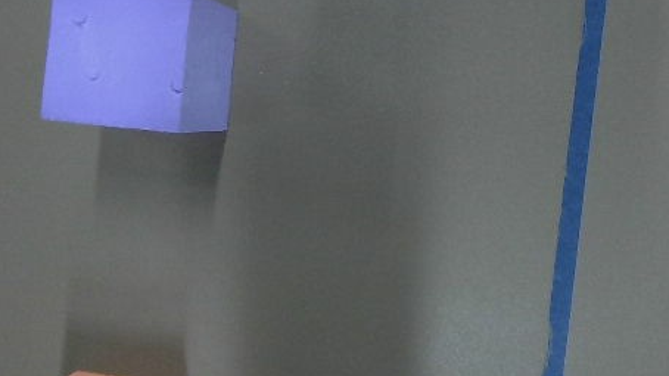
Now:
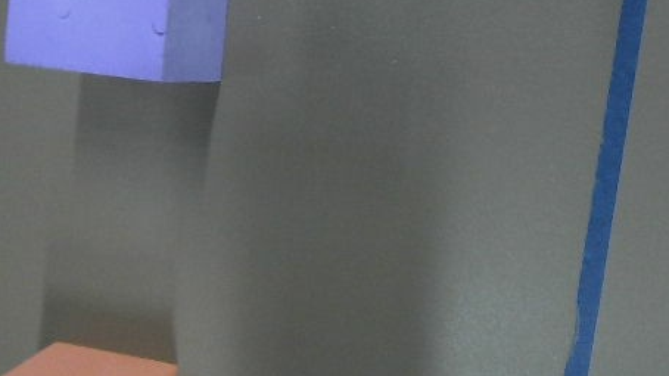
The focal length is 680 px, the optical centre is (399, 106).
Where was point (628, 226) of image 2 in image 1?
[592, 250]
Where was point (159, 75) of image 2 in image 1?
[176, 127]
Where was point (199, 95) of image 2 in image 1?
[208, 142]
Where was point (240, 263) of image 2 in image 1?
[247, 293]
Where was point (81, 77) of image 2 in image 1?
[102, 129]
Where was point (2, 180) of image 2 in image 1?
[29, 223]
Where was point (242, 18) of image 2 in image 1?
[246, 74]
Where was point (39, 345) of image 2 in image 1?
[61, 374]
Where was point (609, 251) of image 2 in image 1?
[576, 273]
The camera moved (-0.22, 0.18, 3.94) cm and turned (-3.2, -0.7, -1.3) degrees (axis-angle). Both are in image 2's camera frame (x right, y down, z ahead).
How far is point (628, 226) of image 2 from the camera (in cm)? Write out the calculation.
Same point in image 1: (592, 250)
Lens distortion: small
Corrected for the turn = (592, 250) rotated by (3.2, 0.7, 1.3) degrees = (596, 216)
Shift in x = 596 - 628 = -32 px
Pixels from centre = 596 - 399 = 197 px
Depth = (focal length * move right - pixels from centre * move ahead) / shift = (680 * (-0.22) - 197 * 3.94) / (-32) = (-149.6 - 776.18) / (-32) = -925.78 / (-32) = 28.9 cm
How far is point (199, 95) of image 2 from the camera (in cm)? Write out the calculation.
Same point in image 1: (208, 142)
Lens distortion: small
Corrected for the turn = (208, 142) rotated by (3.2, 0.7, 1.3) degrees = (217, 100)
Shift in x = 217 - 199 = 18 px
Pixels from centre = 217 - 399 = -182 px
Depth = (focal length * move right - pixels from centre * move ahead) / shift = (680 * (-0.22) - (-182) * 3.94) / 18 = (-149.6 - (-717.08)) / 18 = 567.48 / 18 = 31.5 cm
